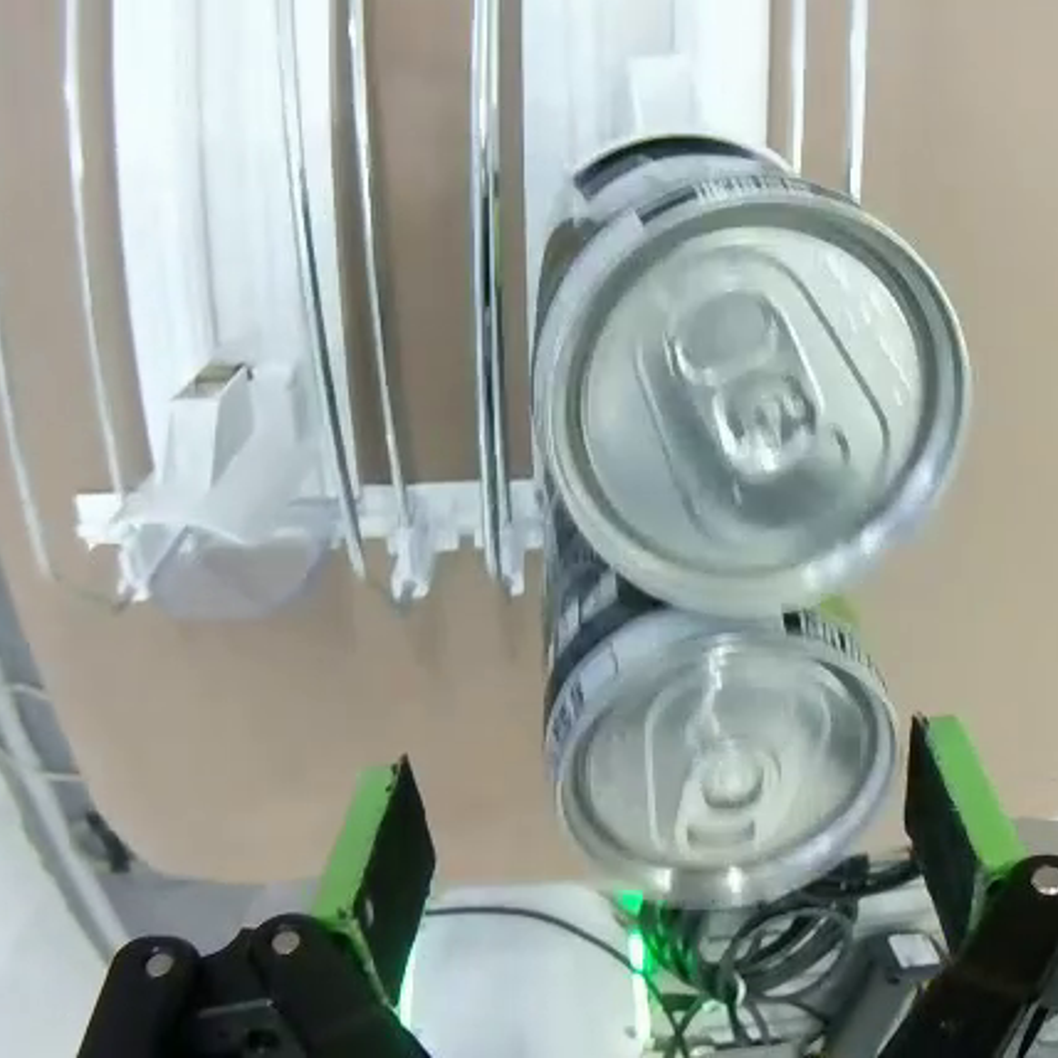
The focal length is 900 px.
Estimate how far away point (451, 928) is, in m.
0.483
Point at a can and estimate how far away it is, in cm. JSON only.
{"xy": [752, 367], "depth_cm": 10.8}
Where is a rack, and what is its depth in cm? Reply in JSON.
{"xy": [268, 384], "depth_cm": 23.8}
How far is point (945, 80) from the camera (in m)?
0.230
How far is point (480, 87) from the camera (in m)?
0.218
